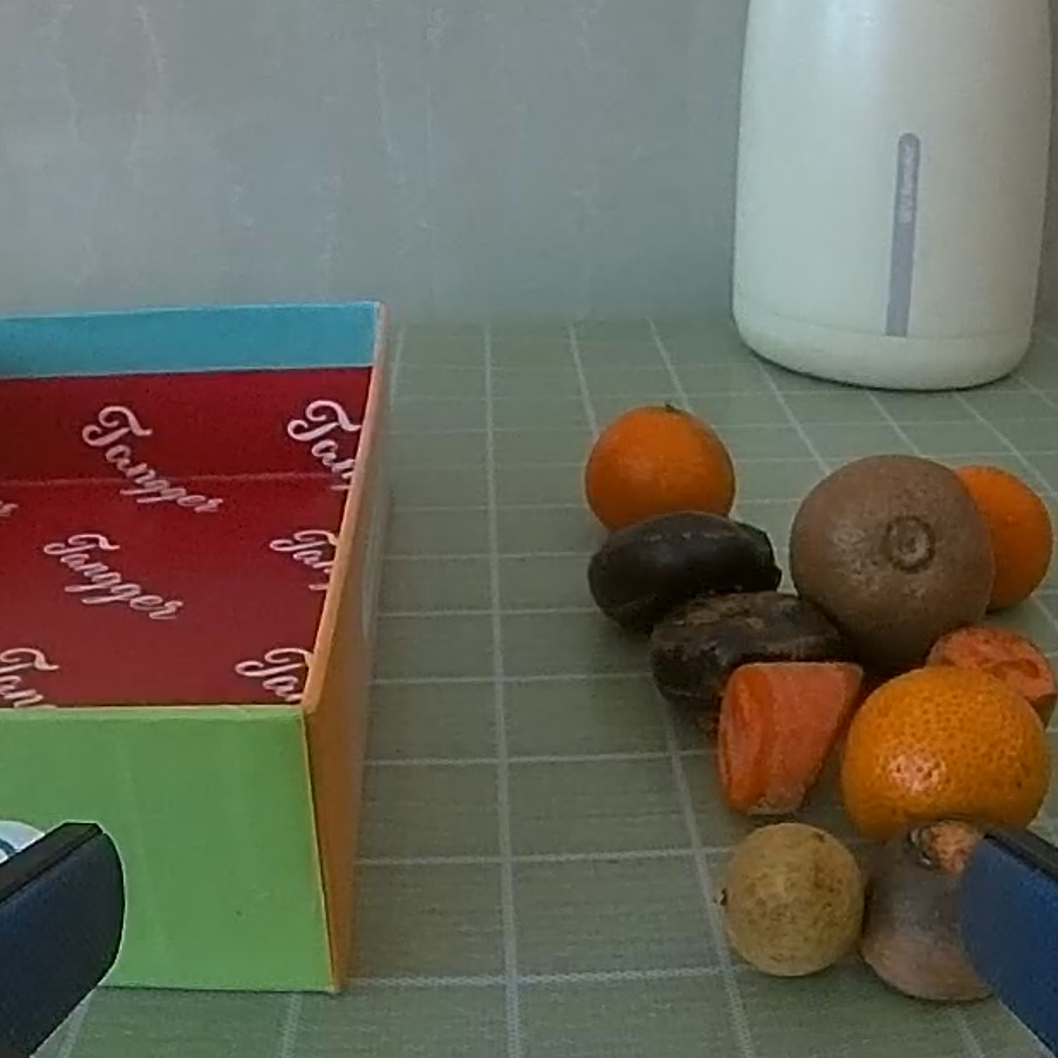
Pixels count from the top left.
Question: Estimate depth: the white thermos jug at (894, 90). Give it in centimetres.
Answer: 44.7 centimetres

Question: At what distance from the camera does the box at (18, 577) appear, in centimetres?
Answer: 34.2 centimetres

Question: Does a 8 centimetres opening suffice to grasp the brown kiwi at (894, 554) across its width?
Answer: yes

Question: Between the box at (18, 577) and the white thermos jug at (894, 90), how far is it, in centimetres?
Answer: 34.6 centimetres

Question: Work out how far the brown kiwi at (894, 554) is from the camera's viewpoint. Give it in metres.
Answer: 0.269 metres

